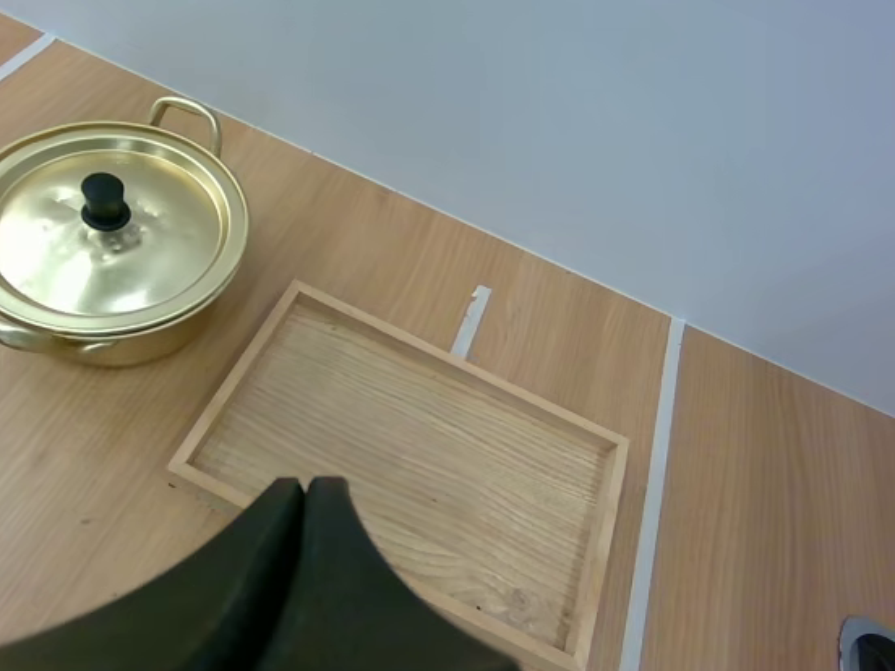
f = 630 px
Q: how wide would u say the black knob is
Use inches.
A: roughly 0.8 inches
Q: Report the longest visible dimension of the black knob. Use inches.
A: roughly 1.3 inches
